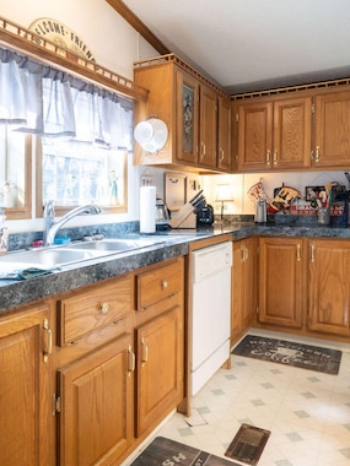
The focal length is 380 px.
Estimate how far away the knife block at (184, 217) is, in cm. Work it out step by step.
Endpoints: (169, 220), (196, 220)
Actual size ~ 20.1 cm
Apparent size = 196 - 169 = 27 px
Depth = focal length * actual size / apparent size = 380 * 20.1 / 27 = 282.9 cm
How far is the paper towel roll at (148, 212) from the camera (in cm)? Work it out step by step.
Endpoints: (148, 186), (147, 234)
Actual size ~ 33.1 cm
Apparent size = sqrt((148 - 147)**2 + (234 - 186)**2) = 48 px
Depth = focal length * actual size / apparent size = 380 * 33.1 / 48 = 262.0 cm
